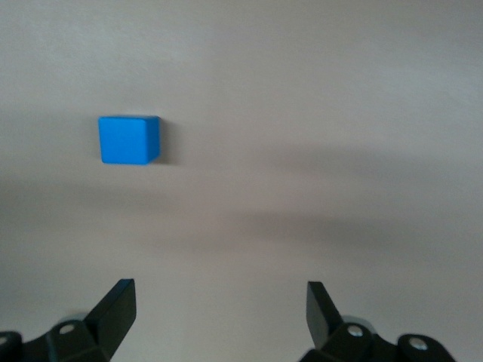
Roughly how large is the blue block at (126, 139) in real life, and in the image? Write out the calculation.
Real size: about 6.3 cm
Edge pixels: (99, 139), (159, 139)
Size in the image = 159 - 99 = 60 px
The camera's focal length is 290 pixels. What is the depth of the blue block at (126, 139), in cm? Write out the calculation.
Distance = focal length * real size / size in the image = 290 * 6.3 / 60 = 30.4 cm
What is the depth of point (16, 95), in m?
0.34
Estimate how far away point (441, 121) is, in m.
0.34
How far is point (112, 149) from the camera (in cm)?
30.4
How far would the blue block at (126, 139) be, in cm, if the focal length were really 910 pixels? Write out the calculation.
Distance = focal length * real size / size in the image = 910 * 6.3 / 60 = 95.5 cm
